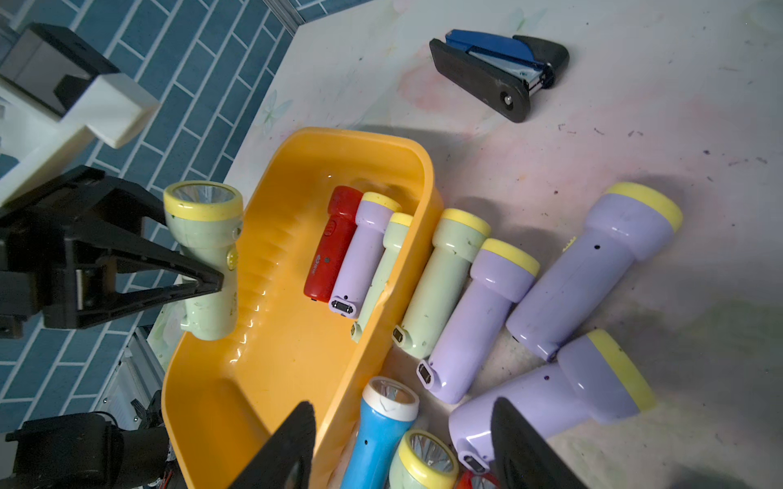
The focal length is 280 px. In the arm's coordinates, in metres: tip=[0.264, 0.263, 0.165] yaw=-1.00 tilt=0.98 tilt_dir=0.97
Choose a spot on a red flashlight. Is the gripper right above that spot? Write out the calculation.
Red flashlight: at (346, 197)
Where the gripper would land: (494, 396)
Error right in the image ≈ -0.122 m
Error up in the image ≈ 0.182 m
Image right, in the arm's axes = (cos(yaw), sin(yaw)) = (cos(-1.00), sin(-1.00)) = (0.540, -0.841)
Image up, in the arm's axes = (-sin(yaw), cos(yaw)) = (0.841, 0.540)
Move = error right × image right + error up × image up = -0.122 × (0.540, -0.841) + 0.182 × (0.841, 0.540) = (0.087, 0.201) m
New position = tip + move = (0.264, 0.263) + (0.087, 0.201) = (0.351, 0.464) m
Distance to move = √(0.087² + 0.201²) = 0.219 m
Lined up (within 0.02 m)? 0.219 ≥ 0.02, so no
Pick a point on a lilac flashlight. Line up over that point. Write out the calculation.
Lilac flashlight: at (504, 270)
Where the gripper would land: (494, 396)
Error right in the image ≈ 0.027 m
Error up in the image ≈ 0.079 m
Image right, in the arm's axes = (cos(yaw), sin(yaw)) = (cos(-1.00), sin(-1.00)) = (0.540, -0.841)
Image up, in the arm's axes = (-sin(yaw), cos(yaw)) = (0.841, 0.540)
Move = error right × image right + error up × image up = 0.027 × (0.540, -0.841) + 0.079 × (0.841, 0.540) = (0.081, 0.020) m
New position = tip + move = (0.264, 0.263) + (0.081, 0.020) = (0.345, 0.283) m
Distance to move = √(0.081² + 0.020²) = 0.083 m
Lined up already (within 0.02 m)? 0.083 ≥ 0.02, so no
